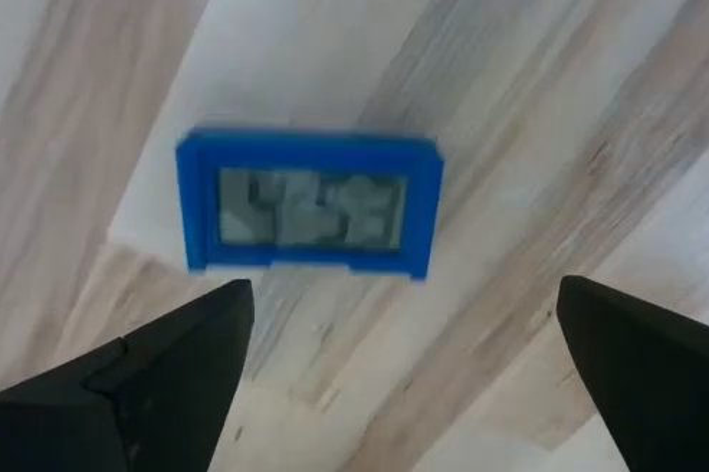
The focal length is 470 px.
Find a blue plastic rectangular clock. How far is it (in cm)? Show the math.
Position in the image: (298, 197)
Edges: (181, 197), (435, 207)
Size in pixels = √((435 - 181)² + (207 - 197)²) = 254 px
Real size ≈ 6.4 cm
Distance = focal length × real size / size in pixels = 470 × 6.4 / 254 = 11.8 cm
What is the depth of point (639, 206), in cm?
13.8
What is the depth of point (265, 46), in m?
0.113
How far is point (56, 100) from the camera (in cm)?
11.5
